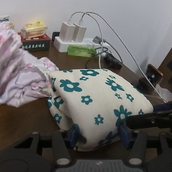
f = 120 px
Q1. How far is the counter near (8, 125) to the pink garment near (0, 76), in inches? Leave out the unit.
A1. 3.0

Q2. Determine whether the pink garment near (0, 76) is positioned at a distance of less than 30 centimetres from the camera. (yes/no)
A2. yes

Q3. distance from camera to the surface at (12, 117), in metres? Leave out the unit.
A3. 0.160

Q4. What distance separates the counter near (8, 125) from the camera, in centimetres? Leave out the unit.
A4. 14.8

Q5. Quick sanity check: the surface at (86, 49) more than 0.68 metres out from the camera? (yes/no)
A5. no

